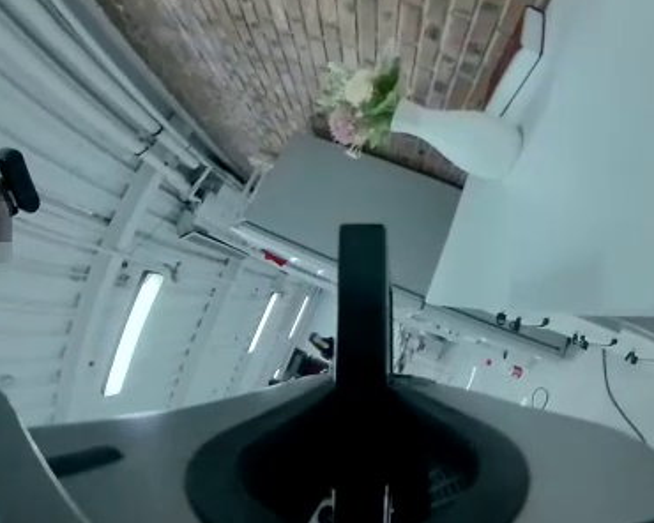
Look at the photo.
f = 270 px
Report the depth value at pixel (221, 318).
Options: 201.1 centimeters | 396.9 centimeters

396.9 centimeters

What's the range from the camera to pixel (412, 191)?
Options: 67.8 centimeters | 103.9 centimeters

103.9 centimeters

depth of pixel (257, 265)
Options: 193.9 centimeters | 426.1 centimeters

426.1 centimeters

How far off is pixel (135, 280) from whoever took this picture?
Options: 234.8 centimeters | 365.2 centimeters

234.8 centimeters

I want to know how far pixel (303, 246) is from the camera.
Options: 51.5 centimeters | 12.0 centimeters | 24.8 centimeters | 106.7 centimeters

106.7 centimeters

